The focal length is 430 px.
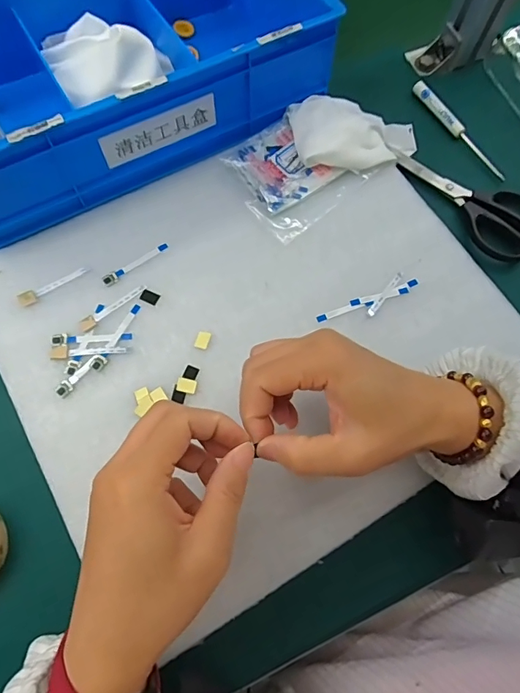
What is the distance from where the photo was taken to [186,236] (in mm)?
368

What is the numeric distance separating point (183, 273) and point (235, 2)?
1.124ft

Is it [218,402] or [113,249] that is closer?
[218,402]

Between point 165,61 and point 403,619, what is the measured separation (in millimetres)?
520

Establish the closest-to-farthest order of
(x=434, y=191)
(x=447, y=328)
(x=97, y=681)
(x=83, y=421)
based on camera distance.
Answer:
(x=97, y=681) < (x=83, y=421) < (x=447, y=328) < (x=434, y=191)

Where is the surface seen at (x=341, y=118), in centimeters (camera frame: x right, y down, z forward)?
(7.2, -20.4, 38.7)

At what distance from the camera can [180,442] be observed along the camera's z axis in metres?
0.227

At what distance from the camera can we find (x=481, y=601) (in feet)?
0.922

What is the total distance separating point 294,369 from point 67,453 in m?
0.179

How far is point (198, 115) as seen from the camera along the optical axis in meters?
0.364

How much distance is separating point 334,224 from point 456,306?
0.405 ft

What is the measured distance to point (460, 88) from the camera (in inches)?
17.53

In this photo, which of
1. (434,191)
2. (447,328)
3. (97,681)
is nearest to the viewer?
(97,681)

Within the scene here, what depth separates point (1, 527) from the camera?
11.64 inches

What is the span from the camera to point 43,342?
1.092ft

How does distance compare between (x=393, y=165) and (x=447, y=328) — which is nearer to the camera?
(x=447, y=328)

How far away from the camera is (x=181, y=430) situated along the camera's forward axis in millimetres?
229

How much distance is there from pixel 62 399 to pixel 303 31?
342mm

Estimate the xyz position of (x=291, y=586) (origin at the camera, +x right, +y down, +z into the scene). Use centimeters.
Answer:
(2.1, 16.1, 29.0)

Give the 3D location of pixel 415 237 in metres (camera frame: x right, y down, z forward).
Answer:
(0.134, -0.094, 0.375)

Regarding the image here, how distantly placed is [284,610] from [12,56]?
1.734ft

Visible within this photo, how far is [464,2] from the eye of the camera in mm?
416

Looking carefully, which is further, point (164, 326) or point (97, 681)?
point (164, 326)
